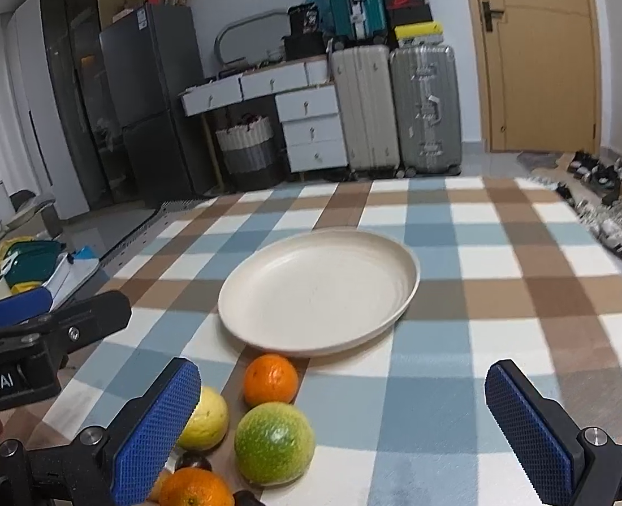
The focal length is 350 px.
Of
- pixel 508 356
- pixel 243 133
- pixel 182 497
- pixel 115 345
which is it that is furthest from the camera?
pixel 243 133

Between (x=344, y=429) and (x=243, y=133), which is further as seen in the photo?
(x=243, y=133)

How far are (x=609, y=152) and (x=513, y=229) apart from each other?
2.419 meters

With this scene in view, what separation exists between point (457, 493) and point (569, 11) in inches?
108.38

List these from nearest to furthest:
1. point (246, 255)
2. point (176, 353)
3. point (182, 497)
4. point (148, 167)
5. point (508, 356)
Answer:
point (182, 497) < point (508, 356) < point (176, 353) < point (246, 255) < point (148, 167)

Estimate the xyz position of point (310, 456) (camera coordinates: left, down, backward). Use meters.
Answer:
(0.003, 0.122, -0.184)

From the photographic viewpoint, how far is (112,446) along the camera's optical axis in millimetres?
63

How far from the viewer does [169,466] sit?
0.681ft

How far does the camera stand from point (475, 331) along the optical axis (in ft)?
0.872

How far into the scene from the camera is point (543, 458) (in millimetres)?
59

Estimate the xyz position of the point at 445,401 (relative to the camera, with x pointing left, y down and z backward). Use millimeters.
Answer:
(-93, 104, -215)

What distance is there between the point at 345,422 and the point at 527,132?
2528 mm

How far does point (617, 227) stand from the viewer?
3.008 ft

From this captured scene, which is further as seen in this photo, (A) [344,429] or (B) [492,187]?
(B) [492,187]

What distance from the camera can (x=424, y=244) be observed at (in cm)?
40.6

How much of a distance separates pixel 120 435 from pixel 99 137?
10.032 ft

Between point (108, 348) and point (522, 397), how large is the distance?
40.3 cm

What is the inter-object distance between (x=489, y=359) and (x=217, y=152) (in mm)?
2373

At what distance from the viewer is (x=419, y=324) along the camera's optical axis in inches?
11.45

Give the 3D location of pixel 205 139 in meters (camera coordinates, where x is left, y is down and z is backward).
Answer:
(0.774, -0.820, -2.349)

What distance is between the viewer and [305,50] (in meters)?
1.741

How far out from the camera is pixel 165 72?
1.928 m

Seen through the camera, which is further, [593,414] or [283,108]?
[283,108]
